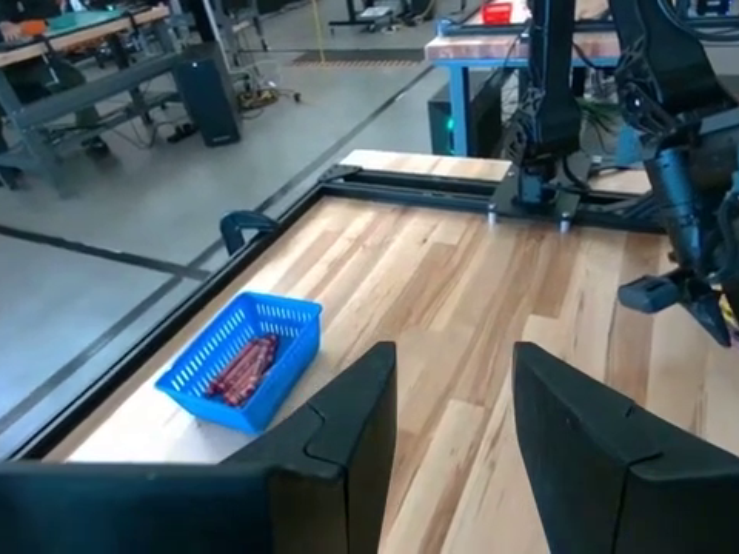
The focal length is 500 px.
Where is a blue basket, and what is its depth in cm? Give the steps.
Pixel: (259, 314)
Edges: (202, 417), (283, 299)
Apparent size = √((283 − 202)² + (417 − 299)²) = 143 px
Physical size ≈ 15.1 cm
Depth = focal length × physical size ÷ apparent size = 500 × 15.1 ÷ 143 = 52.8 cm
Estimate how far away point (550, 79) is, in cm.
61.5
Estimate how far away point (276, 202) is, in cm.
279.8
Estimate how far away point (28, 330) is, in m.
2.106
